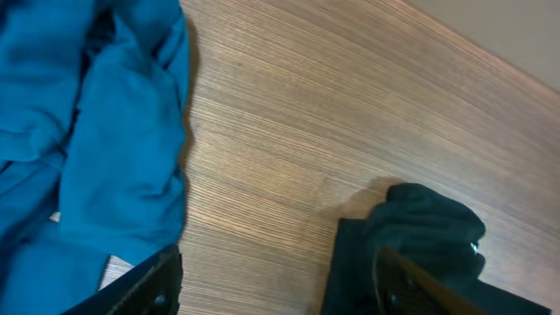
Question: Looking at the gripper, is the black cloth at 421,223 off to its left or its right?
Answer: The black cloth at 421,223? right.

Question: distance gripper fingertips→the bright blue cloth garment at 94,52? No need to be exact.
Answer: 25 centimeters away.

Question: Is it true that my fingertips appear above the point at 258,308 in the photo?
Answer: Yes.

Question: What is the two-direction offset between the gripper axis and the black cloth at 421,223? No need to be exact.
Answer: Go 17 centimeters right and 15 centimeters down.

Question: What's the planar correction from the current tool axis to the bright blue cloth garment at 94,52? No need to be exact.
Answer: Shift 16 centimeters left and 5 centimeters up.

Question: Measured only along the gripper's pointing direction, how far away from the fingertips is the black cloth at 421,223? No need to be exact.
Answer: Roughly 21 centimeters.

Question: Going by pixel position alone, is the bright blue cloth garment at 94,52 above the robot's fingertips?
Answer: Yes.

